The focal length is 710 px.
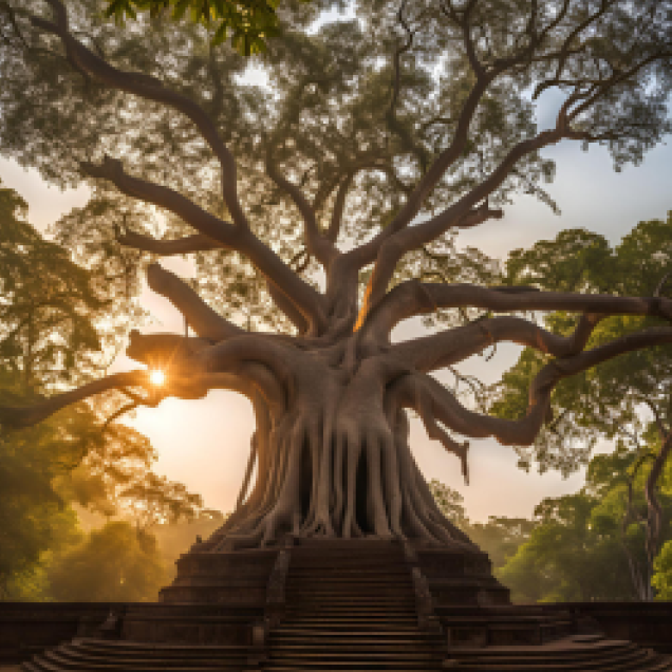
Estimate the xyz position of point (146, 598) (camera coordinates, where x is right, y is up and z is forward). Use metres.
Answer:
(-11.23, -15.56, 42.75)

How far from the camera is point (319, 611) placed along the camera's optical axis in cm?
988

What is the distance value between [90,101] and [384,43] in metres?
7.56

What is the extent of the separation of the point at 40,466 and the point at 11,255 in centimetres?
662

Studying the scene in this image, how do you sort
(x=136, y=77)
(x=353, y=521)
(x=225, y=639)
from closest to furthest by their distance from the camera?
(x=225, y=639)
(x=353, y=521)
(x=136, y=77)

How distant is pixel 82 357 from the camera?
779 inches

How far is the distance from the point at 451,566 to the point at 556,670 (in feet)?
11.2

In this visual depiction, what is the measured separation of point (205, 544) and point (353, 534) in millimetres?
3087

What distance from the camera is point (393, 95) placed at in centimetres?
1916

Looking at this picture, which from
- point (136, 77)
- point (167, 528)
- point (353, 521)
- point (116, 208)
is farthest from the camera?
point (167, 528)

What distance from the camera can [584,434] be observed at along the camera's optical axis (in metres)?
21.0

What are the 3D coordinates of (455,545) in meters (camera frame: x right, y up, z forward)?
(2.16, -3.78, 12.88)

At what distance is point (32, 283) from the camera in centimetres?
1836

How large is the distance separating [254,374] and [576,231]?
39.6 feet

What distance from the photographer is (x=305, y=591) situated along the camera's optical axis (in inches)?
411

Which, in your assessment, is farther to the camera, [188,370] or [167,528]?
[167,528]

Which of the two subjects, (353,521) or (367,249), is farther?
(367,249)

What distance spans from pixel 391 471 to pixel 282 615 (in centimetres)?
450

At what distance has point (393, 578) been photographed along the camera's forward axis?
10576mm

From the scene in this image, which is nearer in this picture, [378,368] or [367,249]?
[378,368]

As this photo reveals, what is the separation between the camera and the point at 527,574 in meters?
52.4

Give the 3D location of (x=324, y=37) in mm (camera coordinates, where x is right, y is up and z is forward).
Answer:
(-291, 7918, 18840)

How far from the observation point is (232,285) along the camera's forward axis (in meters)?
20.8
